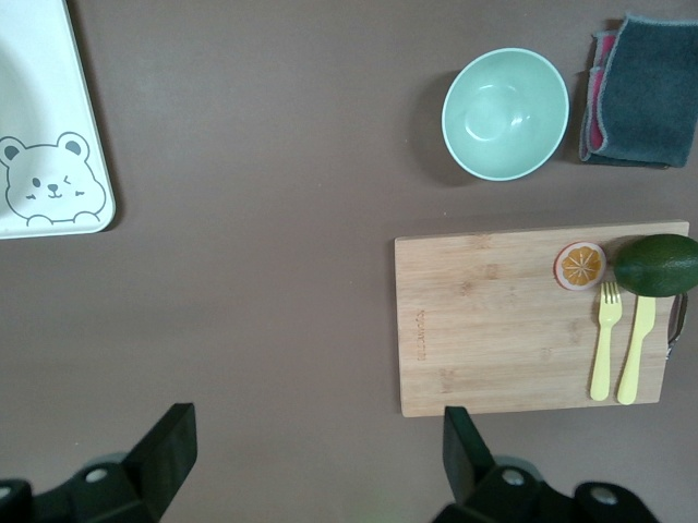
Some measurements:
Say the depth of the spot at [576, 172]. Give it in centimetres. A rough figure will do. Digits only.
47
Where in the image do you see a green fruit, and how far from the camera (in centimetres)?
[658, 264], 42 centimetres
What's the range from the camera to the spot at [442, 326], in centimetres? A rough figure will do. Digits only.
51
